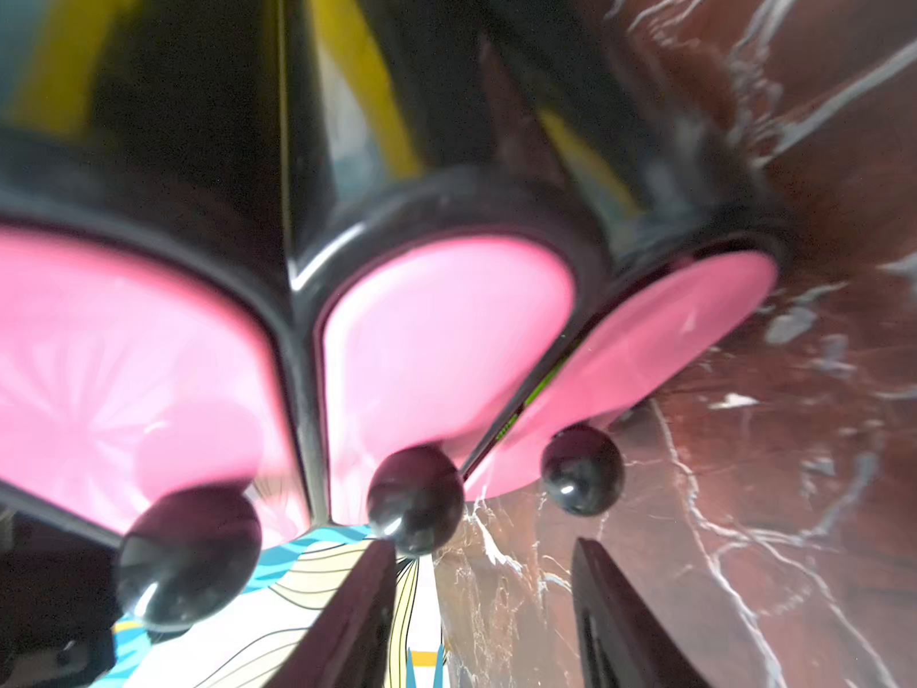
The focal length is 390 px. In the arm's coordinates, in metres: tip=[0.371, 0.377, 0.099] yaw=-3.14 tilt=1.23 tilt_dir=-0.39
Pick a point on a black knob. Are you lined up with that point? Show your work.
Black knob: pixel (416, 491)
Where the gripper would land if lowered vertically: (727, 498)
Gap right in the picture: about -0.024 m
Gap up in the picture: about 0.008 m
Picture right, in the arm's axes = (cos(yaw), sin(yaw)) = (cos(-3.14), sin(-3.14)) = (-1.000, -0.002)
Picture up, in the arm's axes = (-sin(yaw), cos(yaw)) = (0.002, -1.000)
Move = gap right * picture right + gap up * picture up = -0.024 * (-1.000, -0.002) + 0.008 * (0.002, -1.000) = (0.024, -0.008) m
New position = tip + move = (0.371, 0.377) + (0.024, -0.008) = (0.395, 0.369) m
Distance to move = sqrt(0.024^2 + (-0.008)^2) = 0.025 m
Lined up (within 0.02 m)? 0.025 >= 0.02, so no
